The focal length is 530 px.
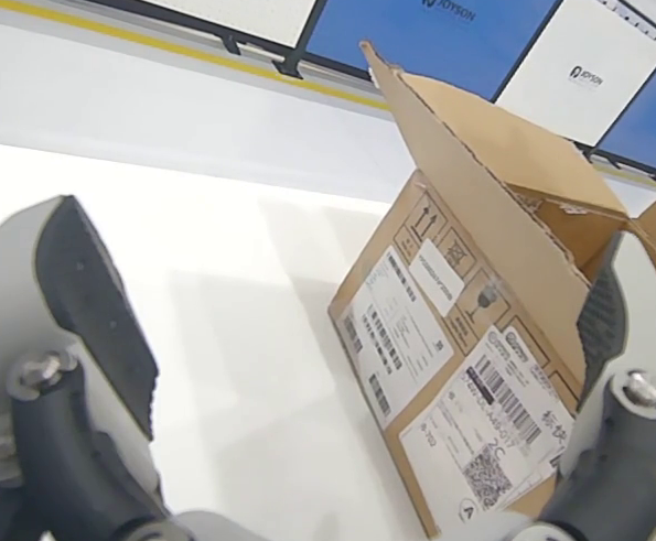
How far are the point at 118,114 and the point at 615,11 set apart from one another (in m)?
3.105

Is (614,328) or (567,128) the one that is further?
(567,128)

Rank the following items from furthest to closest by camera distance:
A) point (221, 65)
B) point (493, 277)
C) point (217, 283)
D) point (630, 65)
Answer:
point (630, 65) → point (221, 65) → point (217, 283) → point (493, 277)

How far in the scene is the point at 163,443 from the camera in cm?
32.7

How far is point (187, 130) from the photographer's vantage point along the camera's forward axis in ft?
5.944

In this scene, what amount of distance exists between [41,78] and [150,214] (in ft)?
4.959

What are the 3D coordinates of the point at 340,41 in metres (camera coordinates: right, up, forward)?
(0.064, 1.173, 2.586)

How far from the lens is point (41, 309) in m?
0.084

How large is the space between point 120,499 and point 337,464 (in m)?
0.316

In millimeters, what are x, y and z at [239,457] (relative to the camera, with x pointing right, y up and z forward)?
(-54, -116, 342)

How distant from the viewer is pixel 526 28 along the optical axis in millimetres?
2944

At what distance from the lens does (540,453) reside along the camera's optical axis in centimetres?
28.8

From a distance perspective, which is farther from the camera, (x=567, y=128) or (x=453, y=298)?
(x=567, y=128)

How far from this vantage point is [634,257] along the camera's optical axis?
0.344 feet

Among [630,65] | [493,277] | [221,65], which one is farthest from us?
[630,65]

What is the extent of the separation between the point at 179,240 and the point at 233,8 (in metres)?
2.178

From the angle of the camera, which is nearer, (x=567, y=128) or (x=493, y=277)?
(x=493, y=277)

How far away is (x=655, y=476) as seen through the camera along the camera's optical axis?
0.236 feet

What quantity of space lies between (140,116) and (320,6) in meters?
1.165

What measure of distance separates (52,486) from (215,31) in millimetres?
2564

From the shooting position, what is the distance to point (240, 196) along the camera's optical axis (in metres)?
0.534

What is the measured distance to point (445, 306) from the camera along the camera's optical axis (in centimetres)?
35.0

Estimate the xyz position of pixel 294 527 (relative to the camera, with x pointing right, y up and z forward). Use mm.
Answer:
(-19, -151, 327)
